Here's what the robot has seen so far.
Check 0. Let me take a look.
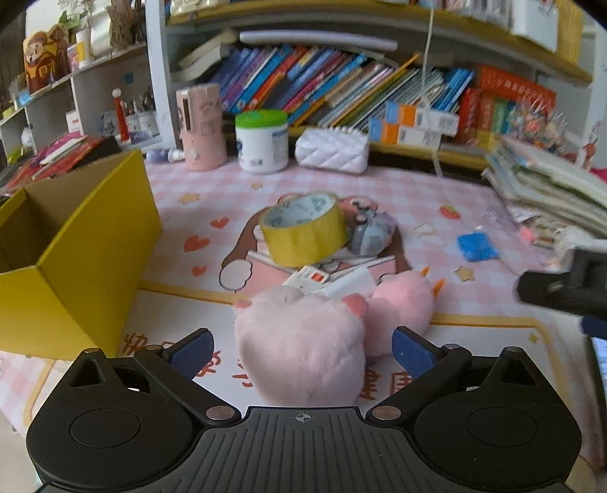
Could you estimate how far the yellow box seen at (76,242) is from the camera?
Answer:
Maybe 164 millimetres.
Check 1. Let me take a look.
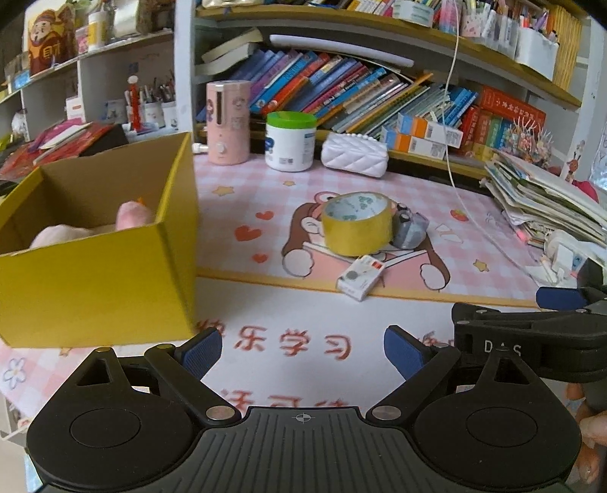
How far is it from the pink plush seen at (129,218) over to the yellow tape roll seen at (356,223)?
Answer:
About 249 millimetres, straight-line.
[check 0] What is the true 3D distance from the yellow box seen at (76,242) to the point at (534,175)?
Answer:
They're about 531 millimetres apart.
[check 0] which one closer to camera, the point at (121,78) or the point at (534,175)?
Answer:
The point at (534,175) is in front.
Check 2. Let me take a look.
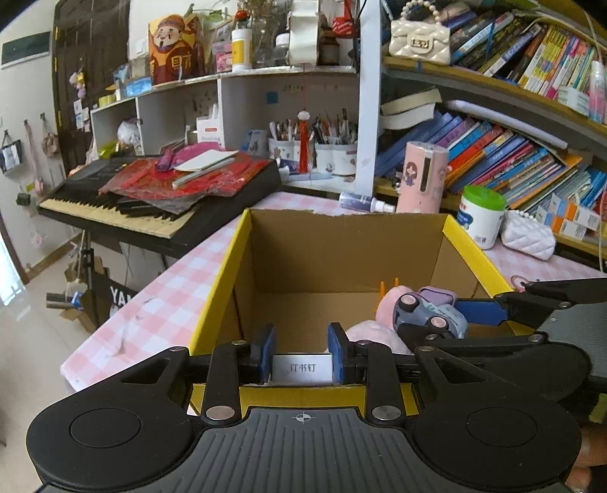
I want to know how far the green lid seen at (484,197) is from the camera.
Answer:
Its depth is about 436 millimetres.
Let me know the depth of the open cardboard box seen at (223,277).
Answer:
It's roughly 212 millimetres from the lens.
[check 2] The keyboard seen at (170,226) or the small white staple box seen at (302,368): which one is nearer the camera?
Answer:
The small white staple box is closest.
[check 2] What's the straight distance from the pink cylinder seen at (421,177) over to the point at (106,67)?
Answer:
~1703 millimetres
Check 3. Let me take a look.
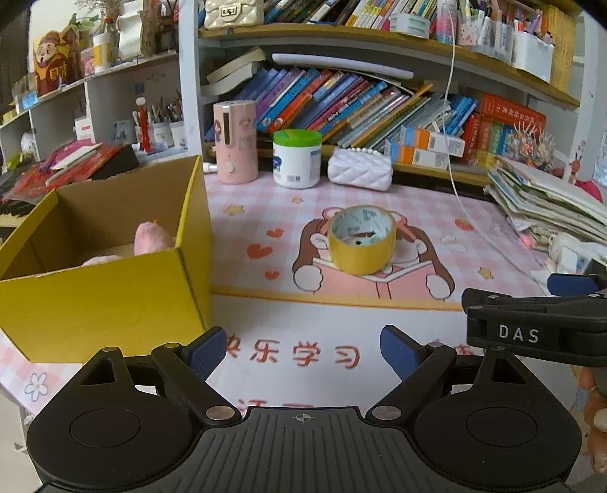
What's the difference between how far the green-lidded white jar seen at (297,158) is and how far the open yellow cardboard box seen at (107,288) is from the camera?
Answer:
That's about 320 millimetres.
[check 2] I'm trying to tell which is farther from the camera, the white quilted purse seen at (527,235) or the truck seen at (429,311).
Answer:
The white quilted purse is farther.
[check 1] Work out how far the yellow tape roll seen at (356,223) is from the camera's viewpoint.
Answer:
Somewhere near 298 millimetres.
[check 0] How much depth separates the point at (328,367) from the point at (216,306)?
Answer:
The point at (216,306) is farther by 119 millimetres.
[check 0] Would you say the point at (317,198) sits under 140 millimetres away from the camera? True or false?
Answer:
false
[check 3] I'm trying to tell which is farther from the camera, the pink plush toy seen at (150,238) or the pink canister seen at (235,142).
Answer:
The farther one is the pink canister.
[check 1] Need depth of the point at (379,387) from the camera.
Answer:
Around 211 millimetres.
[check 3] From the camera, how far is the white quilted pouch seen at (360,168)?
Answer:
It's about 508 millimetres away.
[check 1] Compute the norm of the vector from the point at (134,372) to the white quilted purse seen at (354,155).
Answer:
They're about 495 millimetres apart.
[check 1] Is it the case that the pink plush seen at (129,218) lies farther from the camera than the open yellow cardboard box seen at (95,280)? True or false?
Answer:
true
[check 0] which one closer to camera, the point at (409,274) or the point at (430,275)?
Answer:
Going with the point at (409,274).
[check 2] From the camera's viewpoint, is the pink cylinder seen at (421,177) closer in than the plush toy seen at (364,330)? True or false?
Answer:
false
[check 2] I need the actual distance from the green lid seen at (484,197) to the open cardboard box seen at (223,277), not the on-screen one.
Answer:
Looks like 470 millimetres.
